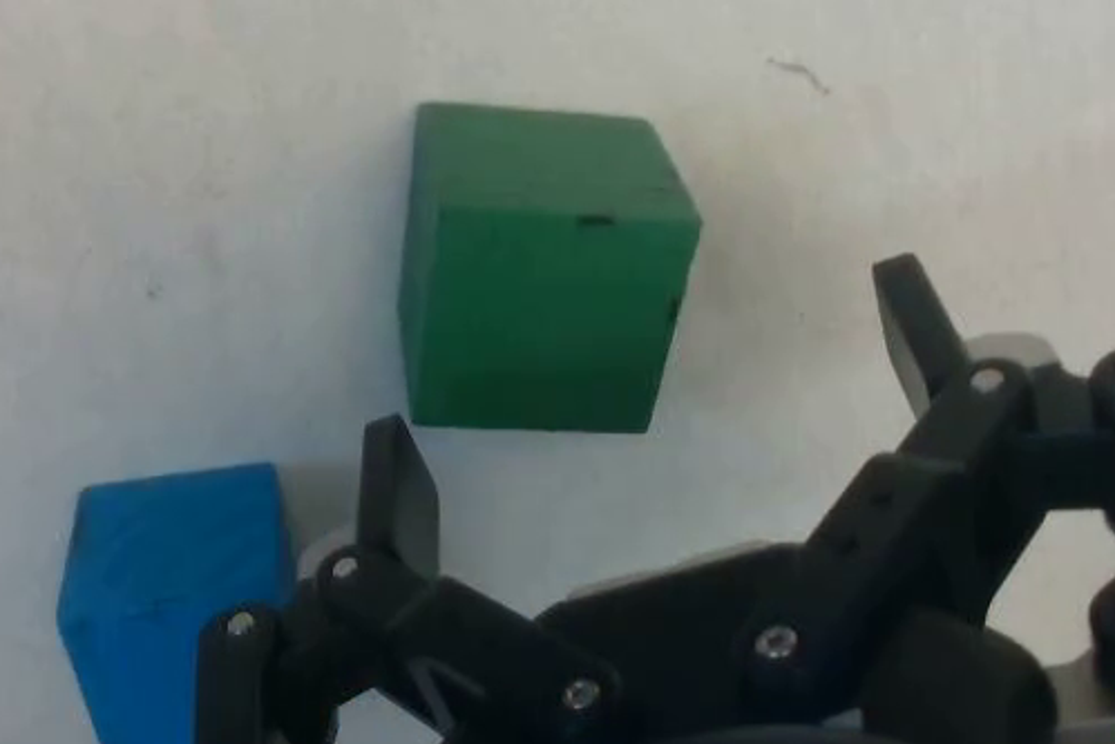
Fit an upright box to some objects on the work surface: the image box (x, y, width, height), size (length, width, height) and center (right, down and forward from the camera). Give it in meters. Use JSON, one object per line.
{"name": "green cube", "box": [400, 103, 302, 328], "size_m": [0.050, 0.047, 0.051], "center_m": [-0.007, -0.022, 0.285]}

